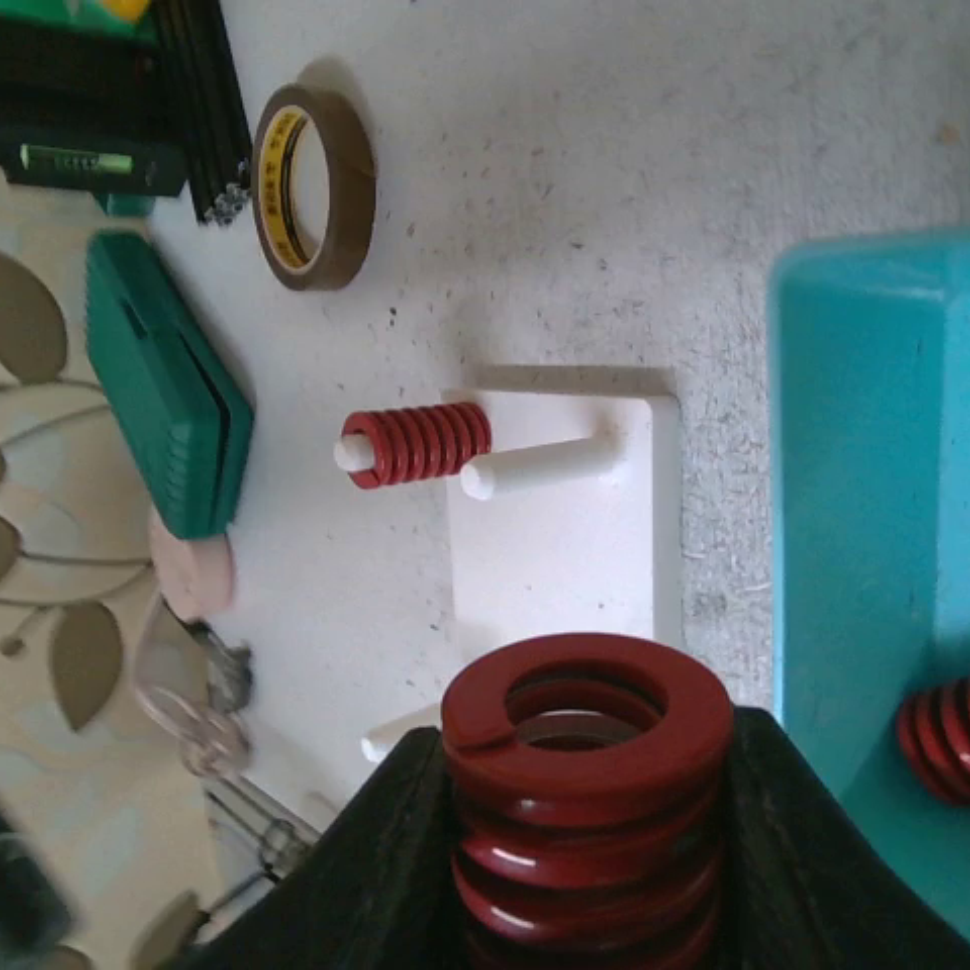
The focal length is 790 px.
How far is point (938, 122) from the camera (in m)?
0.194
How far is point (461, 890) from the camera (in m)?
0.080
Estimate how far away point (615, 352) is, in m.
0.283
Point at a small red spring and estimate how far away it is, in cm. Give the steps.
Location: (421, 443)
Endpoints: (414, 409), (421, 479)
Span in pixels = √((421 - 414)² + (479 - 409)²) = 70 px
Real span ≈ 2.7 cm
Distance = focal length × real span / span in pixels = 790 × 2.7 / 70 = 30.5 cm
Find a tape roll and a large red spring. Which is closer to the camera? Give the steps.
Tape roll: at (300, 112), depth ≈ 38.8 cm
Large red spring: at (560, 766), depth ≈ 7.7 cm
Compare the depths: 7.7 < 38.8
Closer: large red spring
